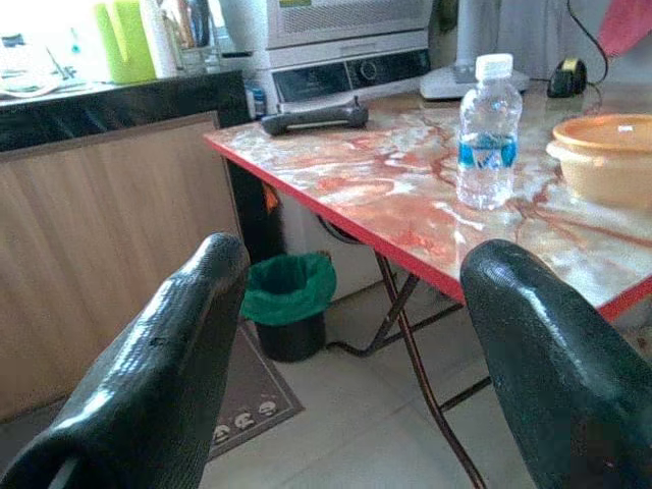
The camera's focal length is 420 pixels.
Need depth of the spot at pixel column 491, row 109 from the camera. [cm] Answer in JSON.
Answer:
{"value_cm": 37.8}
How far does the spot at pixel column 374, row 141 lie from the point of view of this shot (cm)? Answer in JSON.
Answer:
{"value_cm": 71.1}
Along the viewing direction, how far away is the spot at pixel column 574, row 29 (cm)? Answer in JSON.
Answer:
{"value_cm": 103.0}
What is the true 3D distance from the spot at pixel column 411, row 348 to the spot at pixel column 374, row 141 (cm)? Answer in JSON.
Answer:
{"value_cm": 43.5}
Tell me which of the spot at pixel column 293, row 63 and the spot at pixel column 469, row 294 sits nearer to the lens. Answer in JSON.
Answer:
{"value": "spot at pixel column 469, row 294"}
